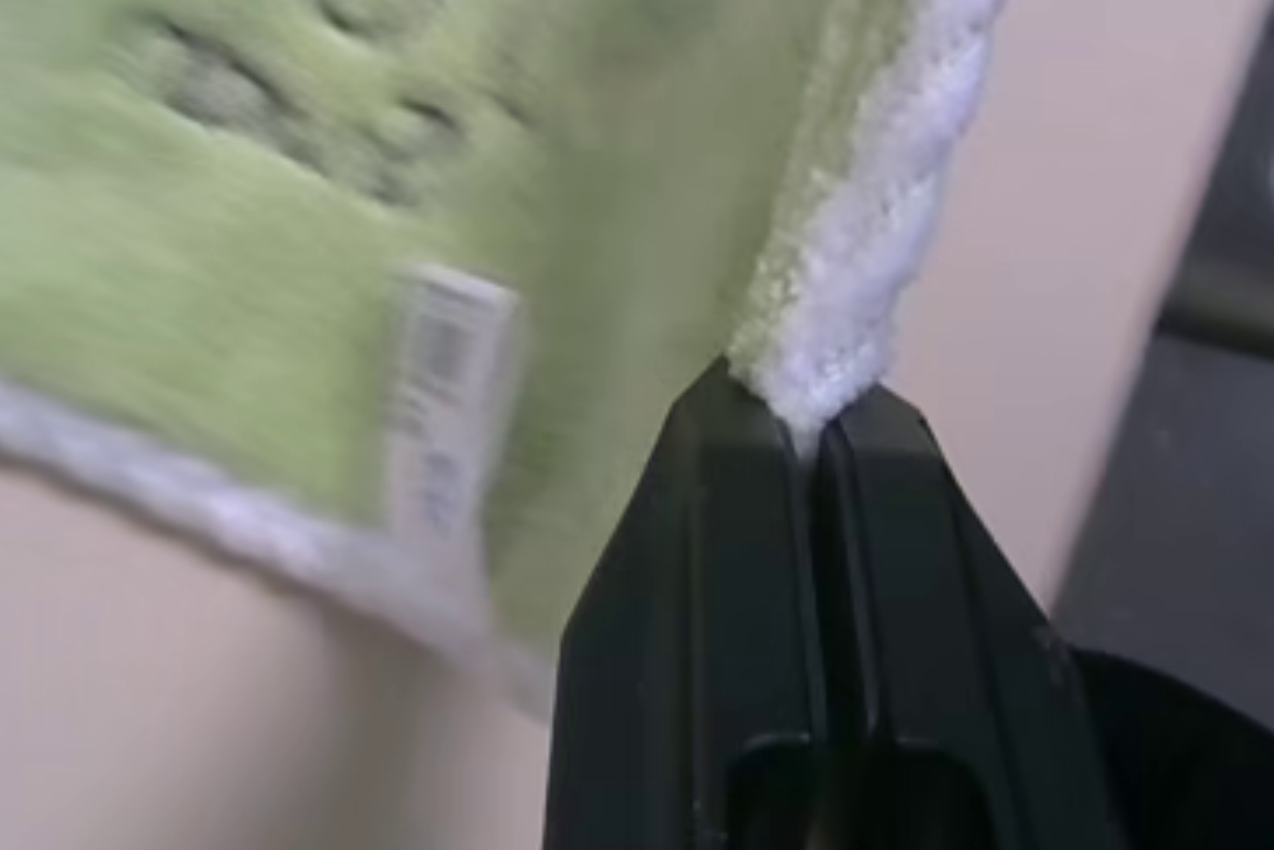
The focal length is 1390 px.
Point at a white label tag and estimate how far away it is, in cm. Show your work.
Pixel: (460, 369)
Edges: (434, 580), (468, 278)
Apparent span = √((468 − 434)² + (580 − 278)²) = 304 px
True span ≈ 3.9 cm
Distance from the camera = focal length × true span / apparent span = 1390 × 3.9 / 304 = 17.8 cm
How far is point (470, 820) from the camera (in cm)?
17.3
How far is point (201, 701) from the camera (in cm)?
16.6
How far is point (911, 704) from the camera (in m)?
0.084
